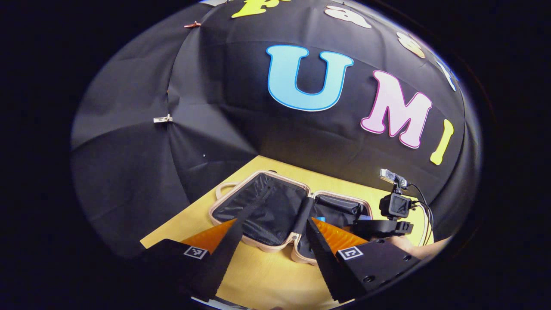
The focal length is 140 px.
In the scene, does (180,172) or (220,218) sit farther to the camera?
(180,172)

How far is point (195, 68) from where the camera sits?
0.447 meters

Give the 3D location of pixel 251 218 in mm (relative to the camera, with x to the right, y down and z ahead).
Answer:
(-68, 195, 347)

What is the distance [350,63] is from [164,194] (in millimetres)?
1041

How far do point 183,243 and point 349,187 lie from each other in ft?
2.275

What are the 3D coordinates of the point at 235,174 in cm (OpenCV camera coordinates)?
(-18.3, 8.5, 60.0)

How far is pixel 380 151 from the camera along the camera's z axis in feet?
1.572

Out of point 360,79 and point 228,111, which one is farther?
point 228,111

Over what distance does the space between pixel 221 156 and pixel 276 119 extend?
0.372 metres

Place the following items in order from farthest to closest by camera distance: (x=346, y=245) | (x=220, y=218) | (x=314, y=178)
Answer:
1. (x=314, y=178)
2. (x=220, y=218)
3. (x=346, y=245)

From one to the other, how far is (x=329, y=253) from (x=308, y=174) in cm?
60.4

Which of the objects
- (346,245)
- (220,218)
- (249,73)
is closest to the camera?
(346,245)

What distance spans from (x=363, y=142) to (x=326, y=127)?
0.587ft

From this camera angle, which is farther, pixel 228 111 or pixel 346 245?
pixel 228 111

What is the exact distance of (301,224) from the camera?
0.327 metres

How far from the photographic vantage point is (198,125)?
58.7 cm

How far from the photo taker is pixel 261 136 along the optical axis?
0.652 m

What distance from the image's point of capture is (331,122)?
49.3 cm

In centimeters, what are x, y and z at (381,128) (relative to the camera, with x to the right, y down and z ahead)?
(41.2, -12.9, 41.3)

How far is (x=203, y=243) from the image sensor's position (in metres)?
0.081

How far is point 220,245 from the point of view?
8.4 cm

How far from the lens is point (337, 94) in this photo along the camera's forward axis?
0.416 meters

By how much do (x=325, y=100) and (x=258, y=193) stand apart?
0.447 metres
